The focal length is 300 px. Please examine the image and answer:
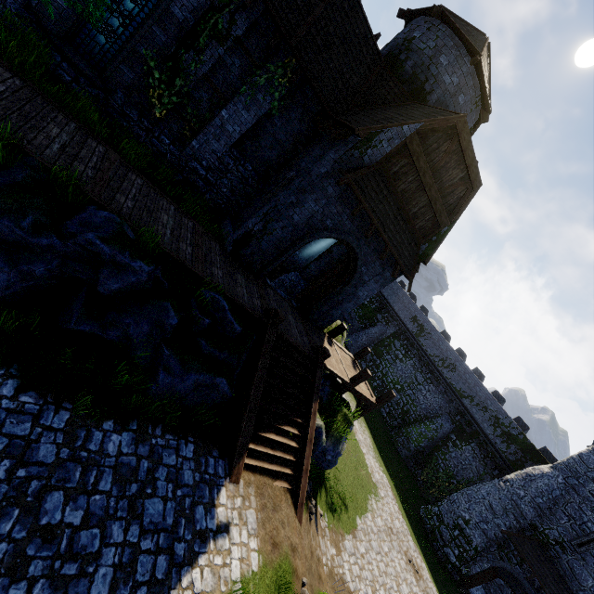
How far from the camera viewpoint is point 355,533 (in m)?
14.1

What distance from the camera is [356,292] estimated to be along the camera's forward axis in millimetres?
13633

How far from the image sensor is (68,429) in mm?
5145

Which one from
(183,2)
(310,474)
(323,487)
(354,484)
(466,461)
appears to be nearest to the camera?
(183,2)

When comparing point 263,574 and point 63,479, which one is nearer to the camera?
point 63,479

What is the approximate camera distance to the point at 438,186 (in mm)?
11234

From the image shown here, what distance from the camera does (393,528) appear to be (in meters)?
17.5

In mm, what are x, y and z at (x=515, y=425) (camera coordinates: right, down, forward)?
(18927, 11131, 25719)

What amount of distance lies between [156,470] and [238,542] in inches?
100

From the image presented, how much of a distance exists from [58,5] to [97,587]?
13257mm

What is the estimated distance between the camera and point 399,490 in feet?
74.0

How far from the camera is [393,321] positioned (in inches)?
1528

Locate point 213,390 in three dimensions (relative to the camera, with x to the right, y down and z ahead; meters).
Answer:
(-2.16, 2.40, 7.64)

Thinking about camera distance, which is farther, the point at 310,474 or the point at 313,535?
the point at 310,474

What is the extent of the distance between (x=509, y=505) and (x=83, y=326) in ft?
93.1

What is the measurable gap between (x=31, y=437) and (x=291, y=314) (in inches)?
357

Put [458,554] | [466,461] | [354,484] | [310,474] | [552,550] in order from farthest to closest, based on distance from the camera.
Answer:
1. [466,461]
2. [458,554]
3. [552,550]
4. [354,484]
5. [310,474]

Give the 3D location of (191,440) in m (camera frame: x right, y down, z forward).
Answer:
(-2.52, 3.43, 7.11)

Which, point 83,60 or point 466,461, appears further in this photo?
point 466,461

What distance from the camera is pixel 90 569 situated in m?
4.30

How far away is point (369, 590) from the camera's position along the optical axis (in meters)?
12.3

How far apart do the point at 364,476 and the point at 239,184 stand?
18.3 metres

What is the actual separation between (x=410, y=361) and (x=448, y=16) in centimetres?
3048
